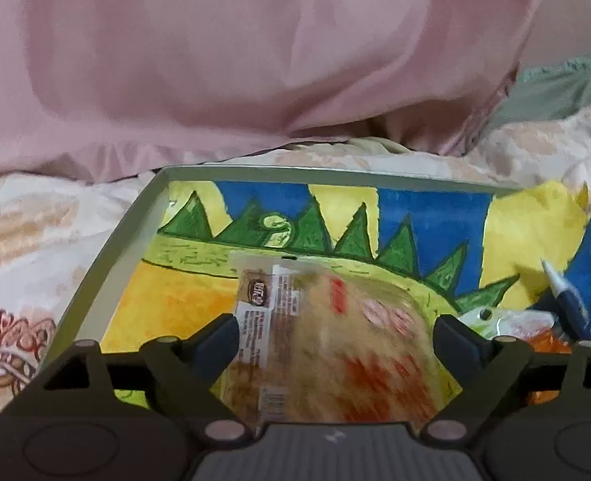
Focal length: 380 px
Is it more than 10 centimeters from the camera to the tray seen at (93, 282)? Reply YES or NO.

YES

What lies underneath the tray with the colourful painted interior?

A light-coloured fabric with a floral pattern lies underneath the tray.

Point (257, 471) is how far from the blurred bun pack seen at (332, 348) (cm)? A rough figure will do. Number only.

12

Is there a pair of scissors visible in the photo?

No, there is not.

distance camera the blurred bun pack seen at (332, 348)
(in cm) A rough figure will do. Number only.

17

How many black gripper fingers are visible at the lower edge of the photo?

There are two black gripper fingers.

